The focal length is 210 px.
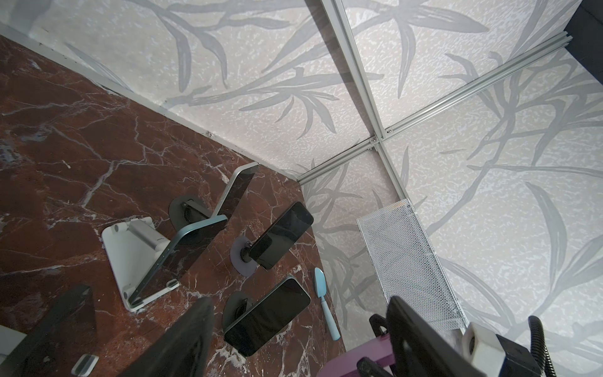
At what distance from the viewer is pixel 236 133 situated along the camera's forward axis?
618 millimetres

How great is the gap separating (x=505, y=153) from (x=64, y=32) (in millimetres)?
1058

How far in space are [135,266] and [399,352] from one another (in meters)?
0.34

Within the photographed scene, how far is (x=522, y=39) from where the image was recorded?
0.60 m

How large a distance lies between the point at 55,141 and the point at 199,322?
1.178ft

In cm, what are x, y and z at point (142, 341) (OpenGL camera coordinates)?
(-20.5, -18.7, -27.4)

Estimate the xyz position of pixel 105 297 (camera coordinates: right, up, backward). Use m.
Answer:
(-0.240, -0.128, -0.260)

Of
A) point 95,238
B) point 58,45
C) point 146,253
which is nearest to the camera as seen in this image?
point 95,238

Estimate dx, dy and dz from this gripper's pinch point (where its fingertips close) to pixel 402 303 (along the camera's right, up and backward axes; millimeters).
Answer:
(41, 7, 11)

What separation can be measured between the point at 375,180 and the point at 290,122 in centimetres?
40.9

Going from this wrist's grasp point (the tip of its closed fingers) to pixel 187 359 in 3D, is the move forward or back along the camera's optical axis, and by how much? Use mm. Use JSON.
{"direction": "back", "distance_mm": 18}

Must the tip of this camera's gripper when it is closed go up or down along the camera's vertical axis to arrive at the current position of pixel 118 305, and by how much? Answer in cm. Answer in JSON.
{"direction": "down", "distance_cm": 9.0}

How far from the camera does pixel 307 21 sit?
0.41m

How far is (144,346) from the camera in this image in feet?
0.90

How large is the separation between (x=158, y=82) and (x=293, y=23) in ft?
0.96

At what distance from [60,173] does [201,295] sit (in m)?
0.25

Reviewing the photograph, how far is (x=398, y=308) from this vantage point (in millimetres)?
84

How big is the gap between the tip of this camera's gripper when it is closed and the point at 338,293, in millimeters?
812

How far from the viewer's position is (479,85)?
70.3cm

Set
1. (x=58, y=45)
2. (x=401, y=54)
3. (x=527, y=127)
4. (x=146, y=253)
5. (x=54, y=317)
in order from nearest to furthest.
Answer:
(x=54, y=317), (x=146, y=253), (x=58, y=45), (x=401, y=54), (x=527, y=127)

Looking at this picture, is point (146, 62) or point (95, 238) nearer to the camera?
point (95, 238)

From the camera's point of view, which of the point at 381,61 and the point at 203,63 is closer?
the point at 203,63

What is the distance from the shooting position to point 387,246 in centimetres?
72.4

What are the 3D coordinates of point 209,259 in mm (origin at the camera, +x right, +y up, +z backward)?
(-174, -129, -406)

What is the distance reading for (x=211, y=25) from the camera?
372 millimetres

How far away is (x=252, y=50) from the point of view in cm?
43.0

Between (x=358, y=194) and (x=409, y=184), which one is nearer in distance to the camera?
(x=409, y=184)
